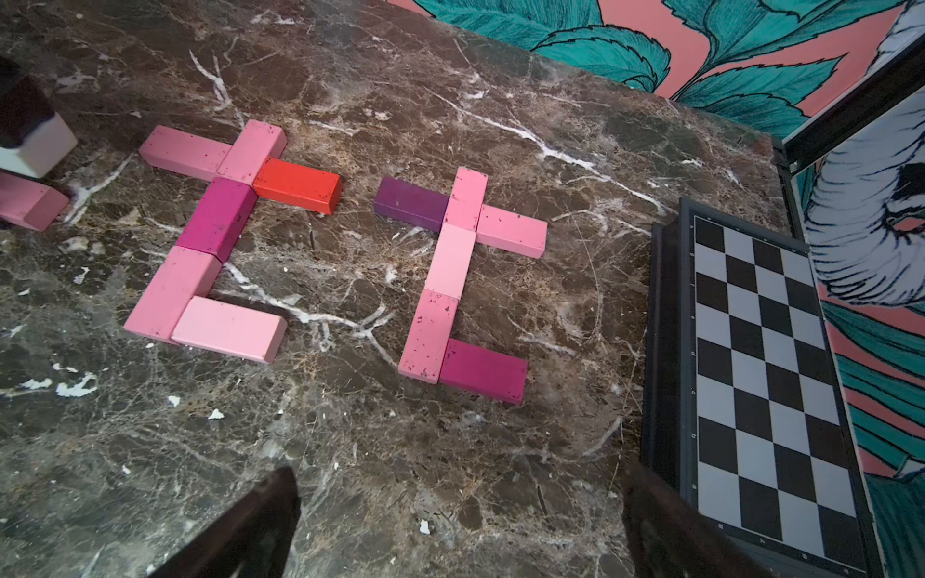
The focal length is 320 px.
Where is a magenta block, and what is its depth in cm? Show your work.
Location: (213, 229)
Edges: (201, 251), (236, 181)
Apparent size = sqrt((236 - 201)^2 + (251 - 181)^2) = 78 px
Physical size ≈ 5.8 cm
Distance from the camera = focal length * physical size / apparent size = 320 * 5.8 / 78 = 23.8 cm
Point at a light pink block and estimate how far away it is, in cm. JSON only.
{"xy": [217, 326], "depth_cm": 21.5}
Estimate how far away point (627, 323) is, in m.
0.281
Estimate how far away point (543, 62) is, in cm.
39.4
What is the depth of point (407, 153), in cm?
31.0
